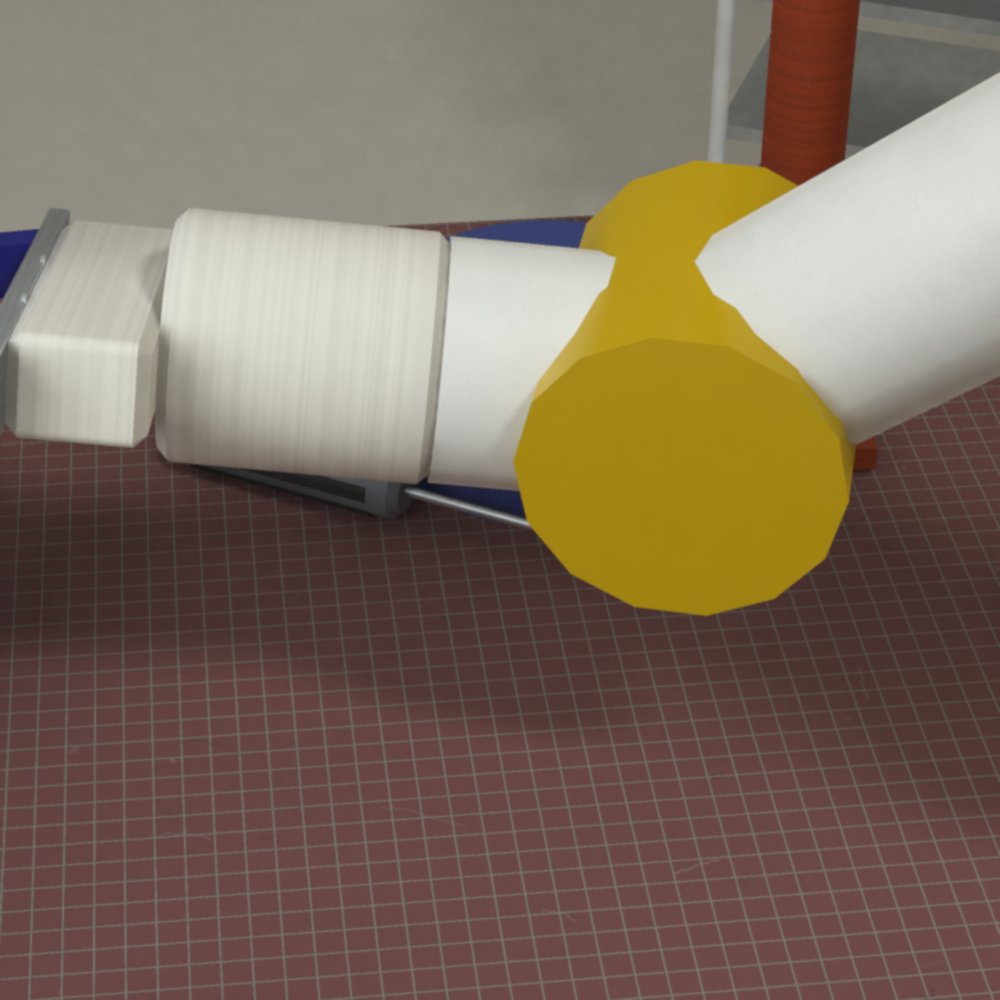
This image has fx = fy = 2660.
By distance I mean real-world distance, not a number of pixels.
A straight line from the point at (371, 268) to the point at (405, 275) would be 9 mm long.
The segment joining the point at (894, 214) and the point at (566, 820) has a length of 200 mm.
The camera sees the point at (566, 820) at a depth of 730 mm.
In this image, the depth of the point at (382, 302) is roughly 673 mm.
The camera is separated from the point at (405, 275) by 677 mm.
